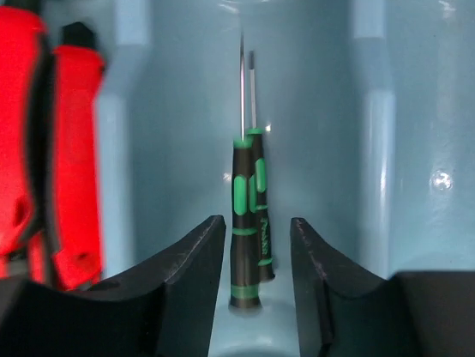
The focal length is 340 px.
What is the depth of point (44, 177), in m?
0.183
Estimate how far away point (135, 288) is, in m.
0.070
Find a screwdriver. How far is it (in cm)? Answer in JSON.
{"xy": [255, 133], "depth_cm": 20.4}
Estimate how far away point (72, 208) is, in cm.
18.1
